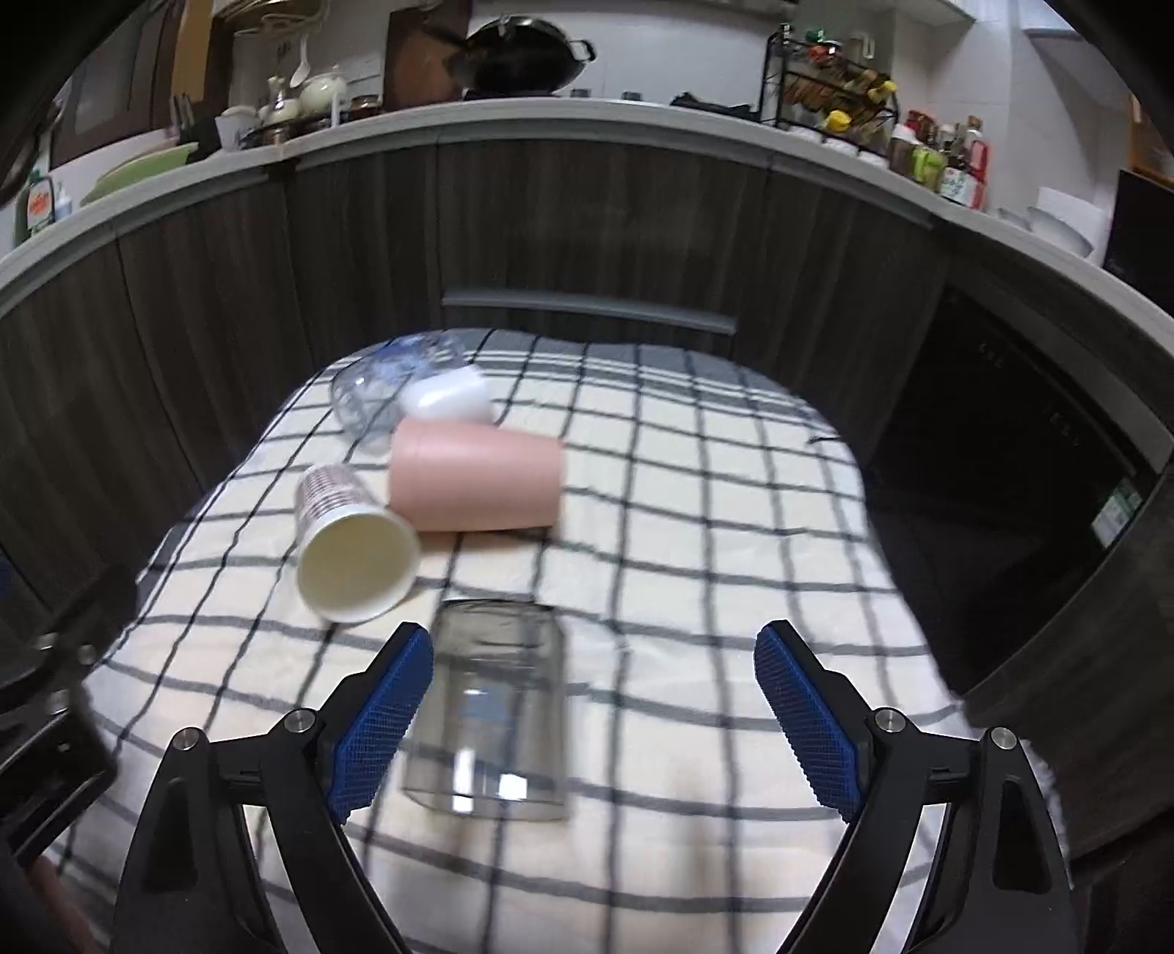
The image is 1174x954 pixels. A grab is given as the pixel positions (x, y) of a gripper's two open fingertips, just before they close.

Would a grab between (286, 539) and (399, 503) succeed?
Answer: Yes

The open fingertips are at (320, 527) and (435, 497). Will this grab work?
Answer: No

